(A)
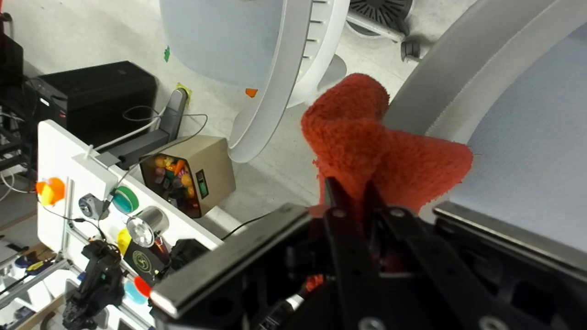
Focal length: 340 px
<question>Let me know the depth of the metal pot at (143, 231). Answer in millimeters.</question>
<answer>913 mm.</answer>
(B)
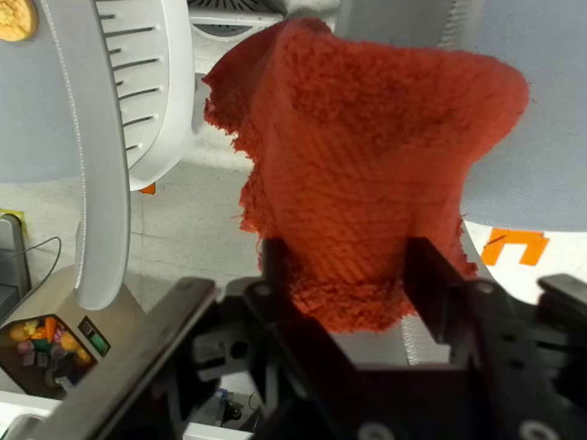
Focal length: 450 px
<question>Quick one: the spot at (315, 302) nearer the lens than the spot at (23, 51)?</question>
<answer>Yes.</answer>
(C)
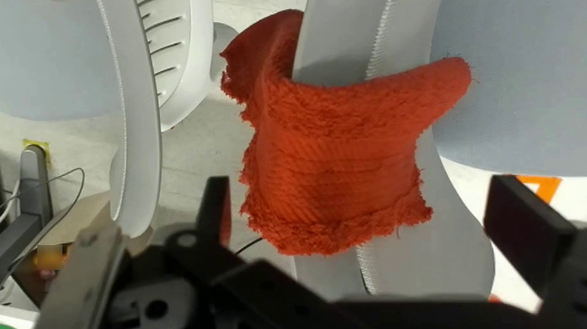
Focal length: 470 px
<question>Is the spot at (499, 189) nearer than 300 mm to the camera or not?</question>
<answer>Yes.</answer>
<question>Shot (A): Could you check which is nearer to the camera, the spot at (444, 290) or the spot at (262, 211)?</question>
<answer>The spot at (444, 290).</answer>
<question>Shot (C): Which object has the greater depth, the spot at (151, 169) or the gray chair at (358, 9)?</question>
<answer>The spot at (151, 169).</answer>
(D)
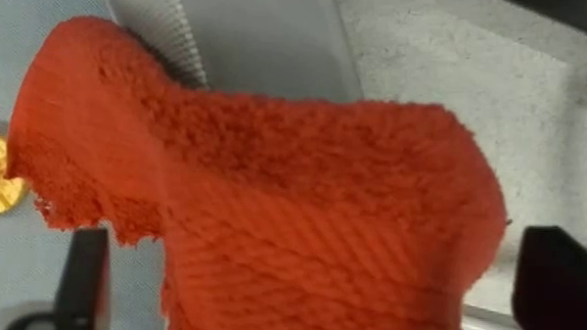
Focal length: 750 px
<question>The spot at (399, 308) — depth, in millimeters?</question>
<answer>170 mm.</answer>
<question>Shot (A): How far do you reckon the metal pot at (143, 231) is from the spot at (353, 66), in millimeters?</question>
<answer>885 mm.</answer>
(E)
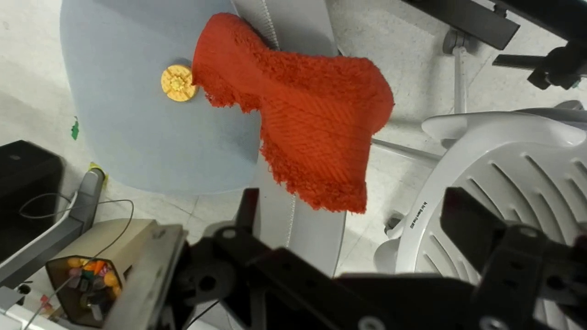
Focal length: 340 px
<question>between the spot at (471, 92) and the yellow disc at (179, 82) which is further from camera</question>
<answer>The spot at (471, 92).</answer>
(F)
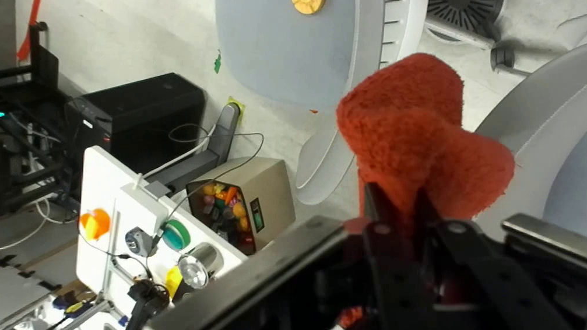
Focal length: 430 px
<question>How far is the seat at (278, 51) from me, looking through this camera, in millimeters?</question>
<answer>1008 mm.</answer>
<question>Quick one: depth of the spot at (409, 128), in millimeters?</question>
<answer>157 mm.</answer>
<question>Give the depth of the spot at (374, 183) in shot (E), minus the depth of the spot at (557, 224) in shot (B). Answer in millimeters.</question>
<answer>536 mm.</answer>
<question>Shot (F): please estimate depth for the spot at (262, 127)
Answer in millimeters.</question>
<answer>1714 mm.</answer>
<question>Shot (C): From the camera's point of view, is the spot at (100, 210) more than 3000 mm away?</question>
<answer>No.</answer>
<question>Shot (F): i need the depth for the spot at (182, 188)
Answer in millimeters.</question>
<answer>1656 mm.</answer>
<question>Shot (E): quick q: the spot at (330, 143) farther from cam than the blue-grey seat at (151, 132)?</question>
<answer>No.</answer>
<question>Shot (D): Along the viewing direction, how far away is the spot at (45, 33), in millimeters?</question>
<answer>632 mm.</answer>
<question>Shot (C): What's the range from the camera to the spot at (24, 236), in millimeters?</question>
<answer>1423 mm.</answer>
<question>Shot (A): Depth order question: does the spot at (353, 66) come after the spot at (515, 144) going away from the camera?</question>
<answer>Yes.</answer>
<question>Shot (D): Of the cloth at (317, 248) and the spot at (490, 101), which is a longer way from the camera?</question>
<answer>The spot at (490, 101).</answer>
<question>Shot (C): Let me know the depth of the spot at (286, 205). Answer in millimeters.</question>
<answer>253 mm.</answer>
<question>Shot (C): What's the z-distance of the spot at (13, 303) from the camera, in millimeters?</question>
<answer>1489 mm.</answer>
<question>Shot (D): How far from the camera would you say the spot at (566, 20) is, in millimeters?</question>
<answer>952 mm.</answer>
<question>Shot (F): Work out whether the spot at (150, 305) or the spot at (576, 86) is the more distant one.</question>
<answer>The spot at (150, 305).</answer>
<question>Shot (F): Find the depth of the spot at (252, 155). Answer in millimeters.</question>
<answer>1788 mm.</answer>
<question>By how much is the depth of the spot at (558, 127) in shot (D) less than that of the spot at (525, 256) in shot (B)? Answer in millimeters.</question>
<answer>232 mm.</answer>
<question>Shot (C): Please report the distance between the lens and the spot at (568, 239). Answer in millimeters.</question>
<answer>129 mm.</answer>
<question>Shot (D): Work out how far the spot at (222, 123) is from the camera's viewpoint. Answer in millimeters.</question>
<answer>181 mm.</answer>
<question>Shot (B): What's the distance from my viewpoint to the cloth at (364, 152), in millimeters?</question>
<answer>141 mm.</answer>
